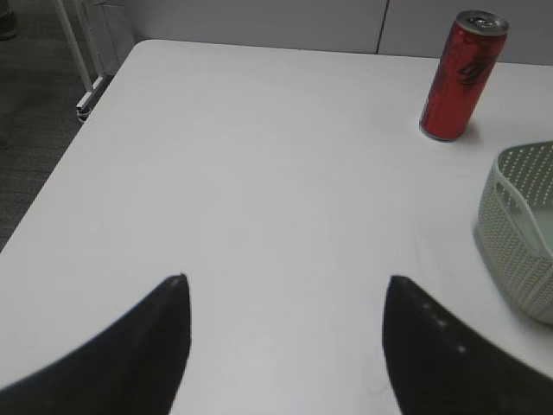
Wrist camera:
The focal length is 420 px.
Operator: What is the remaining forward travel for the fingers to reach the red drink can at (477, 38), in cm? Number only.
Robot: 36.4
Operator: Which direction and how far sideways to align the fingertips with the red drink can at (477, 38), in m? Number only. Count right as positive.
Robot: +0.198
